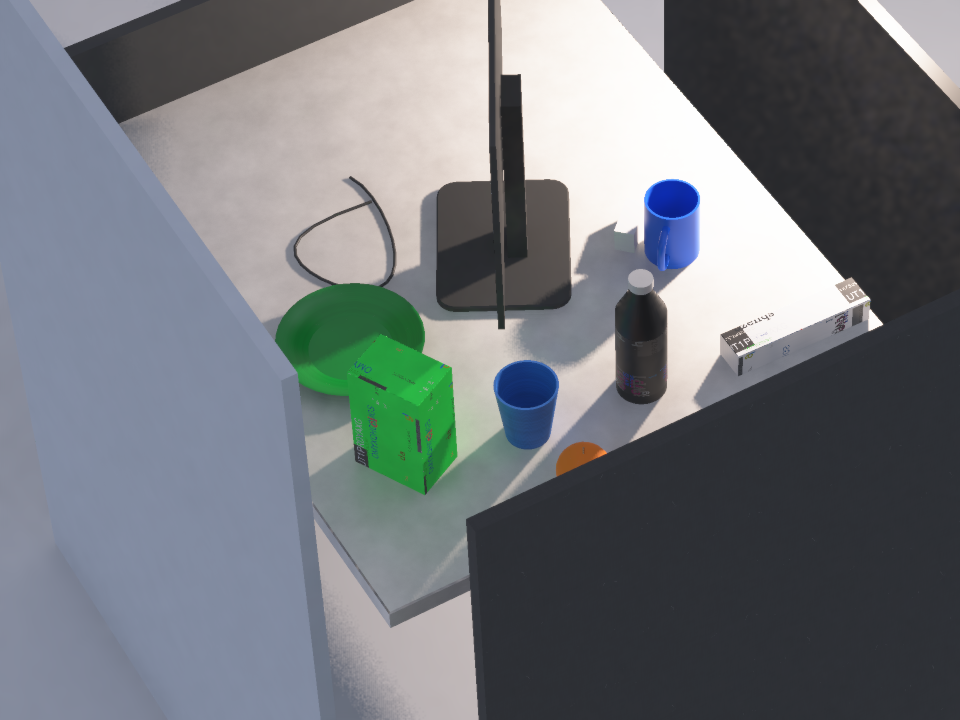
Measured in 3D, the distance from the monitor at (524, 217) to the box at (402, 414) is 1.3 feet.
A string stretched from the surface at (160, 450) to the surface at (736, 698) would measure 2.6 feet.
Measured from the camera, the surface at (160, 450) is 15.3 feet away.
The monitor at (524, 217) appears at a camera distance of 15.5 feet.
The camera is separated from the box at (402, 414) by 14.6 feet.
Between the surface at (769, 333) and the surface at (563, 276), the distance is 0.9 feet.
